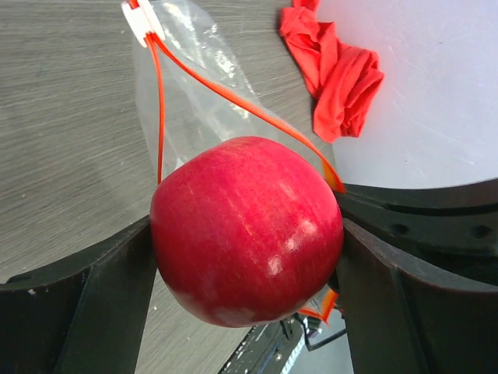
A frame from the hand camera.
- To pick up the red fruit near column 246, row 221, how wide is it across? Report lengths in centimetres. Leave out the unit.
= 7.2
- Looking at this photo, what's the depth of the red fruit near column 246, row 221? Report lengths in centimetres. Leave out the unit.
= 9.8
